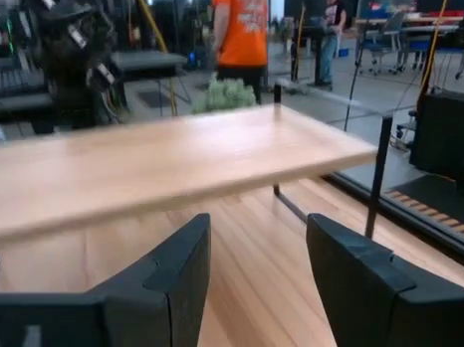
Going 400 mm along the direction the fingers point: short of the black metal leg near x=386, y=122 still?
No
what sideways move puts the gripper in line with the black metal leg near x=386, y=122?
12.7 cm to the right
